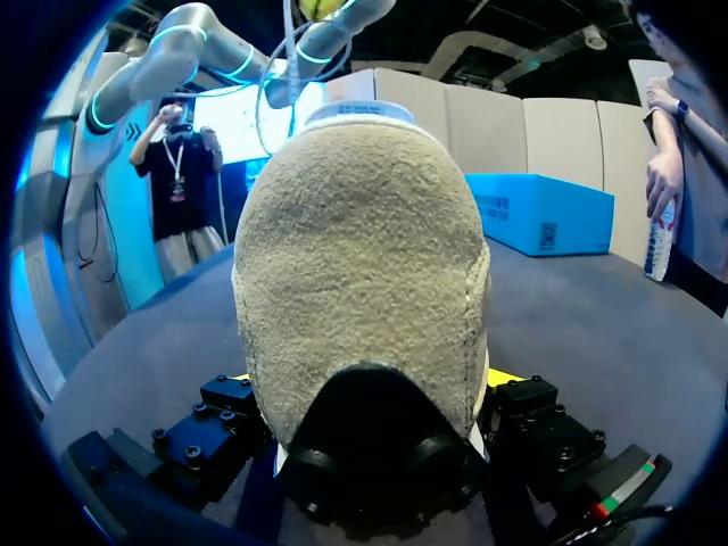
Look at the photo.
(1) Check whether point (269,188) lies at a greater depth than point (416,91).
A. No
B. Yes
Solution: A. No
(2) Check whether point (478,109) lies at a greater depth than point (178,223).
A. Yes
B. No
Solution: A. Yes
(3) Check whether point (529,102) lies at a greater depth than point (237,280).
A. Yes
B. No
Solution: A. Yes
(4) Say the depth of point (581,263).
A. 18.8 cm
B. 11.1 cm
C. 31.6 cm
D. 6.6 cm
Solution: C. 31.6 cm
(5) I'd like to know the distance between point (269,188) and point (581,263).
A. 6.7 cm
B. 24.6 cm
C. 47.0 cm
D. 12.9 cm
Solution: C. 47.0 cm
